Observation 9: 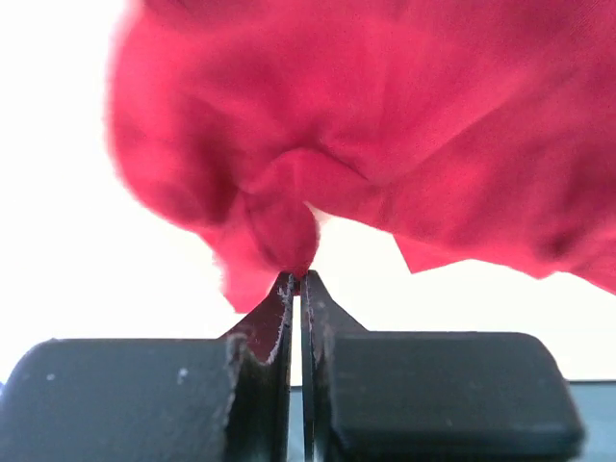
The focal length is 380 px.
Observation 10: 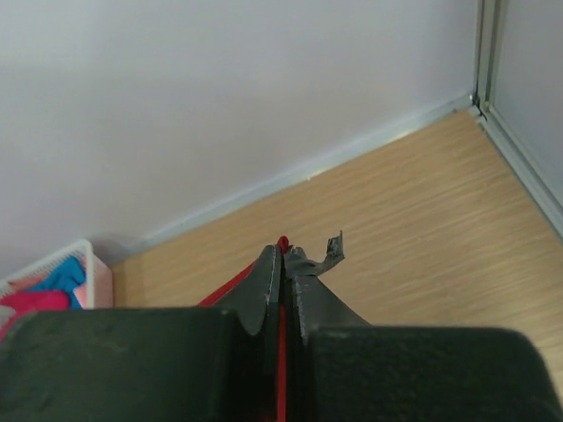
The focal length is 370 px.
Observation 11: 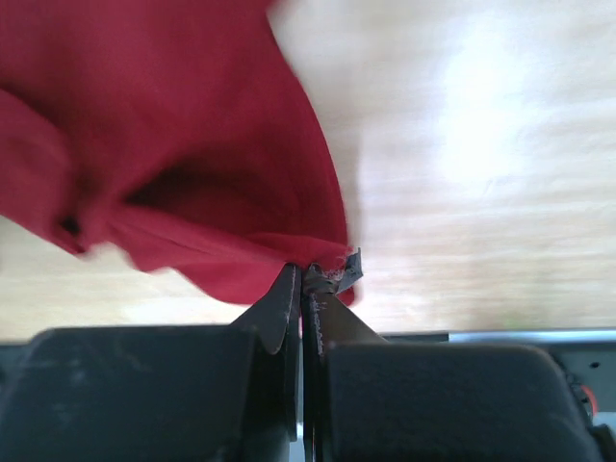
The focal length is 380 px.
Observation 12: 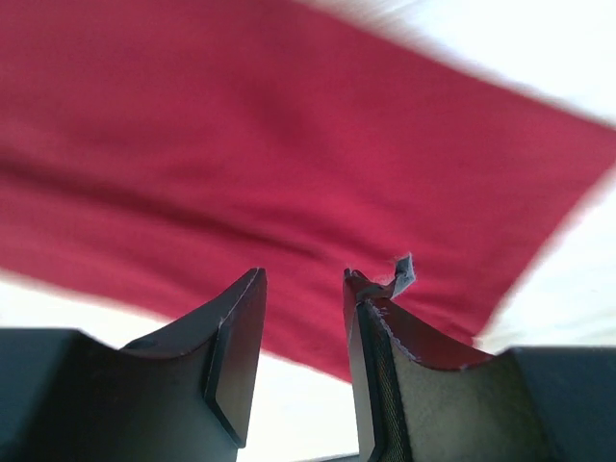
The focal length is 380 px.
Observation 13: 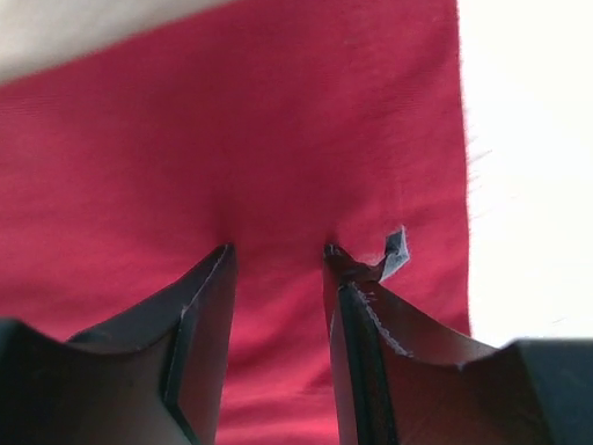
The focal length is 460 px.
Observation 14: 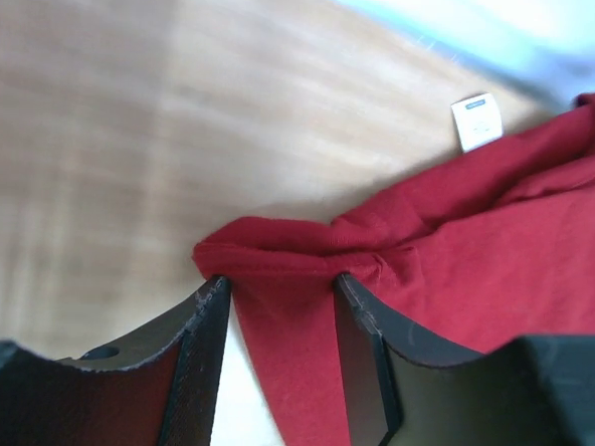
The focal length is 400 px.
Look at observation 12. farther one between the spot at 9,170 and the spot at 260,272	spot at 9,170
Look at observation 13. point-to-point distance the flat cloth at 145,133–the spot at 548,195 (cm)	12.3
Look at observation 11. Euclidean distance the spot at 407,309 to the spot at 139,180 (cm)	21.6
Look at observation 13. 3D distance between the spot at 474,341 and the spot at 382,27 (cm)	7.3
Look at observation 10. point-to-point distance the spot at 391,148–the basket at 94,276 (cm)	65.0
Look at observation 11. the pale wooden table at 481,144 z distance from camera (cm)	22.8
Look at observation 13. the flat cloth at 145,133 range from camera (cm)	12.2
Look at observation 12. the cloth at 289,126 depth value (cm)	21.0
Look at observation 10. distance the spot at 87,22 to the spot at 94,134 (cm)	19.2
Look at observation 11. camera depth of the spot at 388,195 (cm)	25.1
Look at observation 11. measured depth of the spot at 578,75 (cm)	20.5
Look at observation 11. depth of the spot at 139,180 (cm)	25.2
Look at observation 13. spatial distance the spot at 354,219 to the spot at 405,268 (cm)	3.0
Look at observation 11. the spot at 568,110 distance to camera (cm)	21.4
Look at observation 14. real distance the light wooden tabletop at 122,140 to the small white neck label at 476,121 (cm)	16.5
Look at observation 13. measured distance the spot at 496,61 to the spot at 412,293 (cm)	8.5
